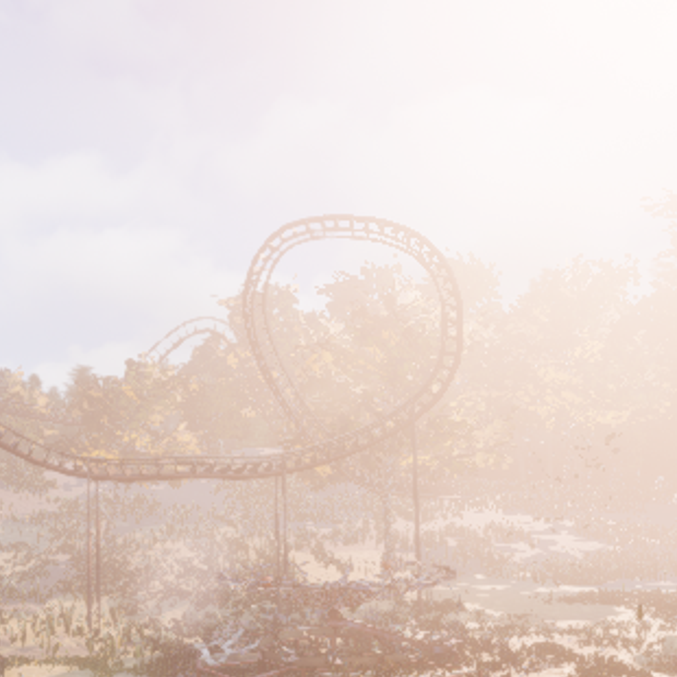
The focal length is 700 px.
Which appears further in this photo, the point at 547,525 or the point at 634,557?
the point at 547,525

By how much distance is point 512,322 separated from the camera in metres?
82.4

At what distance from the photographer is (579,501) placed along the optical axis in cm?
7762

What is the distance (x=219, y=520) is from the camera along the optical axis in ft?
216

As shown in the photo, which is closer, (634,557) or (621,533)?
(634,557)

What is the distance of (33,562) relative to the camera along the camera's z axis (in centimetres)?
5041

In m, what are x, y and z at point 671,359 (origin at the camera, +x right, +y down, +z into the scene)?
(35.33, 3.18, 79.49)

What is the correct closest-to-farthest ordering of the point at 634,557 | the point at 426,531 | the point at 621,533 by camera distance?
the point at 634,557 → the point at 426,531 → the point at 621,533

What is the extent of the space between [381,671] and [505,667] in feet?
20.2

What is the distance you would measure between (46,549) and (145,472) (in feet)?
78.8

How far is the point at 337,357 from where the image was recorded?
49.3 metres

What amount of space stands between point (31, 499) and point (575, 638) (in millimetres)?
57207

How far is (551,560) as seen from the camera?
57202 millimetres

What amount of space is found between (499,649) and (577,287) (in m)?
55.5

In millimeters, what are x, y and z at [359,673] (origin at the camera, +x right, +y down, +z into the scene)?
(743, 12052, 23414)

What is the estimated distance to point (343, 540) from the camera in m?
61.1

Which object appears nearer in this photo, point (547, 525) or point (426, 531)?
point (426, 531)

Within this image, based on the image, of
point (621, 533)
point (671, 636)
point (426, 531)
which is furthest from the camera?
point (621, 533)

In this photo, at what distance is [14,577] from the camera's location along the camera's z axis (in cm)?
4208

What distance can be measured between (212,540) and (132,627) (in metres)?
23.1

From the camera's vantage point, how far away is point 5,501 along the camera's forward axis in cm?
6744

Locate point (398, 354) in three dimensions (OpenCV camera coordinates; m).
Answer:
(3.92, 1.58, 49.18)

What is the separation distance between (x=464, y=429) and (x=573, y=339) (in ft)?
105
